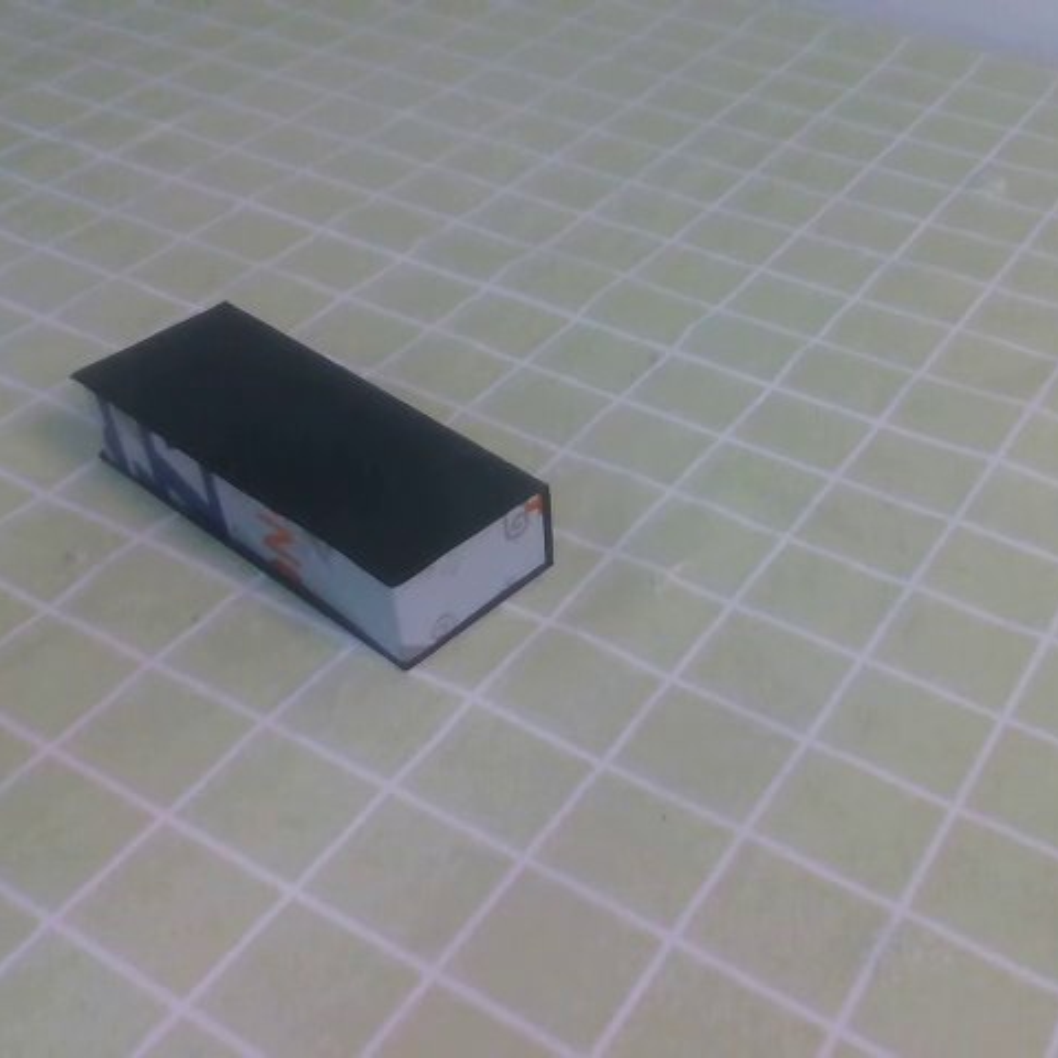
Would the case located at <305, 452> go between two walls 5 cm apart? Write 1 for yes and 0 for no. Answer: 0
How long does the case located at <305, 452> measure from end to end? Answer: Approximately 16.8 cm
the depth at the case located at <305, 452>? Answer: Approximately 45.3 cm
